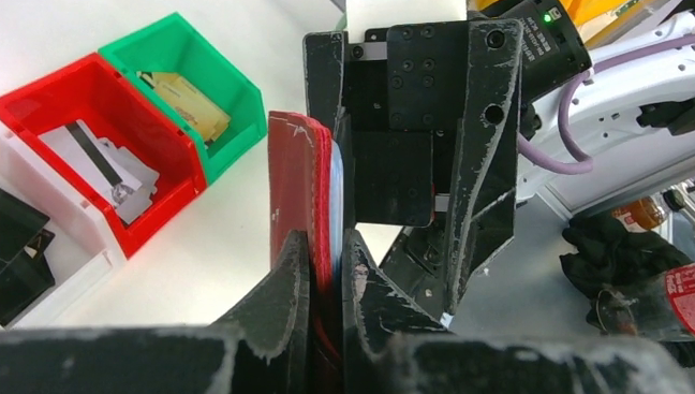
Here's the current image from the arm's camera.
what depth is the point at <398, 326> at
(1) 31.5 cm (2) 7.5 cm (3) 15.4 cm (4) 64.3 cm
2

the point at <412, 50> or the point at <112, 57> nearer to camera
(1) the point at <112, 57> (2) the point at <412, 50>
2

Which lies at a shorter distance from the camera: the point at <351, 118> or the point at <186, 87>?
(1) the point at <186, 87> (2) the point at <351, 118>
2

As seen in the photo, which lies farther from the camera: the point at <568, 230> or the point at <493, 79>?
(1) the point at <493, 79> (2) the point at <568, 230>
2

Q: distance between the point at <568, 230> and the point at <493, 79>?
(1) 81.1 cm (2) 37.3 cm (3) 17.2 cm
1

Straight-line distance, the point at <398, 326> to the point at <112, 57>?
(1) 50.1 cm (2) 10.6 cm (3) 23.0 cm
1

